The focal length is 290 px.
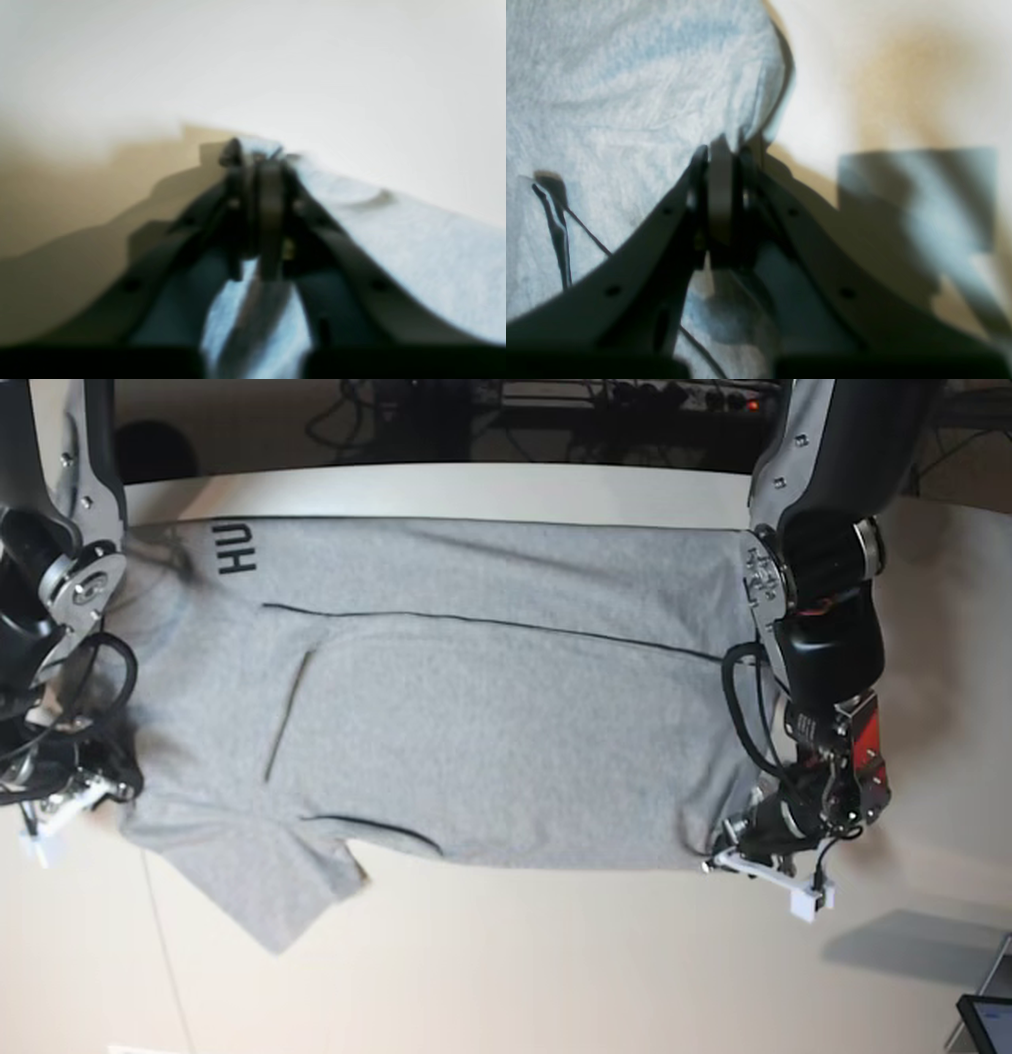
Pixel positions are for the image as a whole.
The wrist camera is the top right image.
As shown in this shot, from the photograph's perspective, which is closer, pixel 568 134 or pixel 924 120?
pixel 924 120

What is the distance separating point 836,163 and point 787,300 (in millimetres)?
57

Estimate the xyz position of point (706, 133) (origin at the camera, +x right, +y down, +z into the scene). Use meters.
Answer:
(-0.022, -0.023, 0.119)

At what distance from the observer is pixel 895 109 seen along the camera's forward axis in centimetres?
10.3

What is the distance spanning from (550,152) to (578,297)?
0.127 meters

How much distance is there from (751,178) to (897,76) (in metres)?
0.060

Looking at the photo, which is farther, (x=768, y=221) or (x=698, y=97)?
(x=698, y=97)

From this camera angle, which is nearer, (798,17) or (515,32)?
(798,17)

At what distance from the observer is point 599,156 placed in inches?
5.39

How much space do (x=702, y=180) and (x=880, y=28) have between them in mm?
79

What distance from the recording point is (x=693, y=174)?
97 millimetres

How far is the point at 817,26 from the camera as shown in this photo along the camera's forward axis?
0.106 meters

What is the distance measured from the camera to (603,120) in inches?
5.28

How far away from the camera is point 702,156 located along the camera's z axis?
105 mm

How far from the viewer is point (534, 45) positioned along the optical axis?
0.146m

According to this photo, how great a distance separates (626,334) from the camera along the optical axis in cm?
5.2

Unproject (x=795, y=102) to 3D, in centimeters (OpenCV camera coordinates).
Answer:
(1.4, -3.3, 11.3)

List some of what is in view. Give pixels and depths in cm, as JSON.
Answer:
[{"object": "T-shirt fabric", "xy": [576, 105], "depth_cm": 13.8}]
